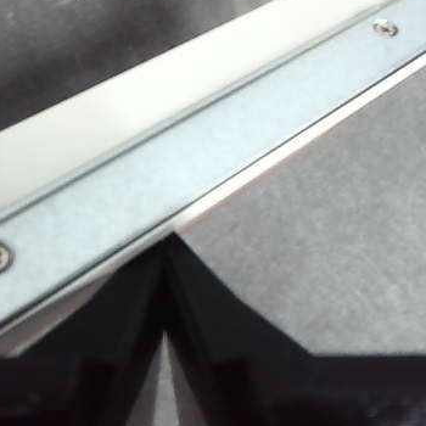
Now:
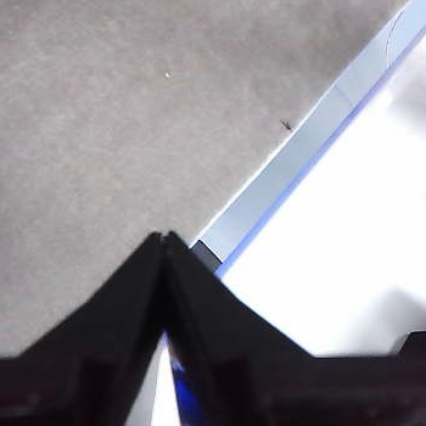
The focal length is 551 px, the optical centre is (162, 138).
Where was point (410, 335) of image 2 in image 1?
out of view
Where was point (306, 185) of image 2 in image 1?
out of view
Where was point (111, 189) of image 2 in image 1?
out of view
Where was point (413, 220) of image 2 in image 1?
out of view
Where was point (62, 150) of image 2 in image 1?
out of view
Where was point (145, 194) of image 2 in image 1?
out of view
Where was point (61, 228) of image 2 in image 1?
out of view
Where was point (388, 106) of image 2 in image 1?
out of view
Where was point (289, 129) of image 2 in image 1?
out of view
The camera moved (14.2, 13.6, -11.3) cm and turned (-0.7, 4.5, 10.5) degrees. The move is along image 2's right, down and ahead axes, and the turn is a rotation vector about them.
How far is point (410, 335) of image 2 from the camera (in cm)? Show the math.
In image 1: out of view, so can't triangulate
Estimated depth: about 40.0 cm
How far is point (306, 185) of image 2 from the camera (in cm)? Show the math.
In image 1: out of view, so can't triangulate
Estimated depth: about 40.2 cm
